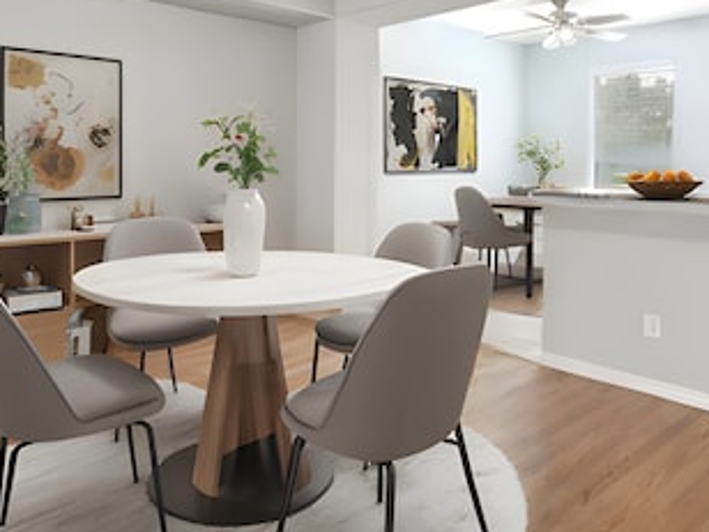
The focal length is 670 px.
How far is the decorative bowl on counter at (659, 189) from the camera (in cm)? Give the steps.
Edges: (626, 184), (701, 184)
Actual size ≈ 36.0 cm
Apparent size = 701 - 626 = 75 px
Distance from the camera = focal length × actual size / apparent size = 670 × 36.0 / 75 = 321.6 cm
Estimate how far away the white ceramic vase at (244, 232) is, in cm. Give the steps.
Edges: (244, 188), (244, 277)
Actual size ≈ 30.6 cm
Apparent size = 277 - 188 = 89 px
Distance from the camera = focal length × actual size / apparent size = 670 × 30.6 / 89 = 230.4 cm
